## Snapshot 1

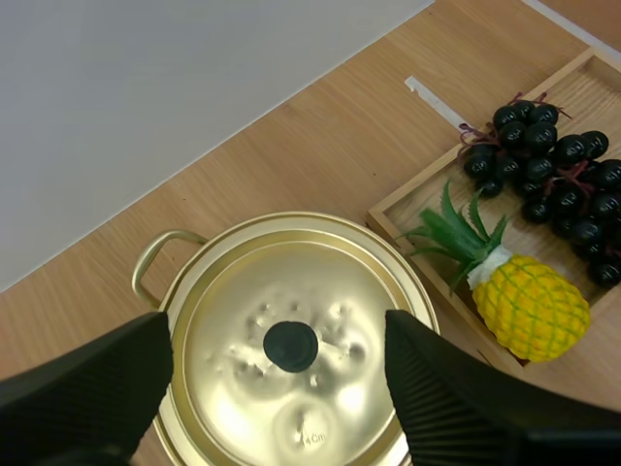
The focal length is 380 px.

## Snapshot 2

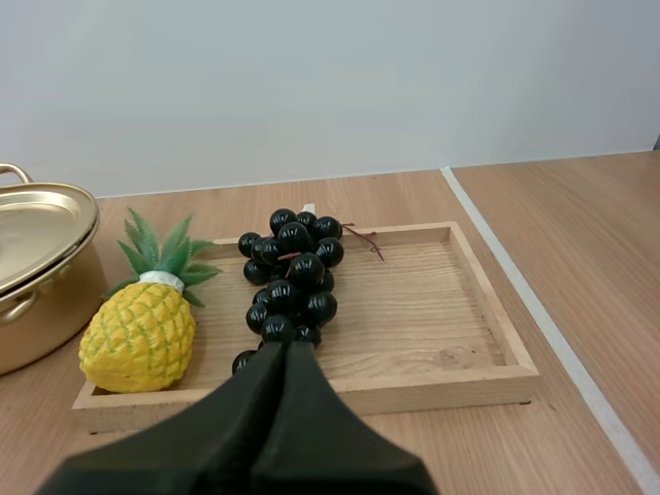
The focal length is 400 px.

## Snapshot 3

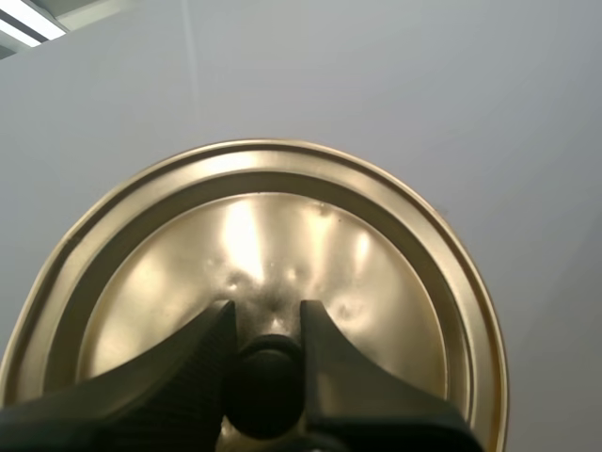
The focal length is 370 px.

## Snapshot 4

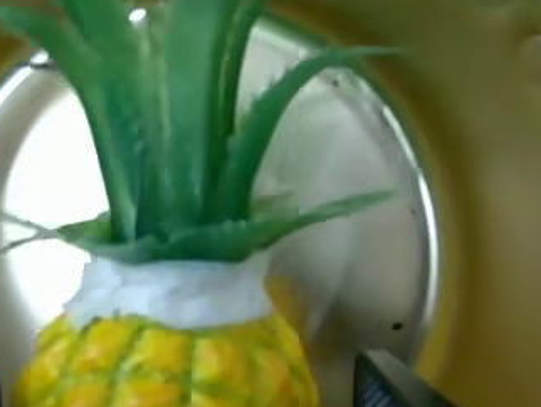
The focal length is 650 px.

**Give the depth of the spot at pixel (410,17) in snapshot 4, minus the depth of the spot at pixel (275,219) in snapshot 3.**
-2.3 cm.

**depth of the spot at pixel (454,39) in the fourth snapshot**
About 11.4 cm.

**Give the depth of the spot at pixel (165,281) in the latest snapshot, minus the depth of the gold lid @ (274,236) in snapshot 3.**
-4.4 cm.

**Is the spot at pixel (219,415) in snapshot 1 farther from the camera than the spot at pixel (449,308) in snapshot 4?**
Yes.

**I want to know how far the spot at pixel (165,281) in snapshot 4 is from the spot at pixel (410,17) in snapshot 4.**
About 6.6 cm.

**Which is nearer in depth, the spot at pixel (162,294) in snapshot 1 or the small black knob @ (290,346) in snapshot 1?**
The small black knob @ (290,346) in snapshot 1.

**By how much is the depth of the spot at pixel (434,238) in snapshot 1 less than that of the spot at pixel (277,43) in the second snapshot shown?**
13.8 cm.

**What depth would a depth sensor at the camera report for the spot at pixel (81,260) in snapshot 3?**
About 12.7 cm.

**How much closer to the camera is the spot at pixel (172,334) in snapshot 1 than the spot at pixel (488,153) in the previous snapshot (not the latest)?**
16.1 cm.

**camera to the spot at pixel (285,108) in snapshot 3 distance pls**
About 34.5 cm.

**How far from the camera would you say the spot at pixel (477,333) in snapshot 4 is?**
About 13.9 cm.

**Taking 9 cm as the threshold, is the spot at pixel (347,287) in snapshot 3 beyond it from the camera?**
Yes.

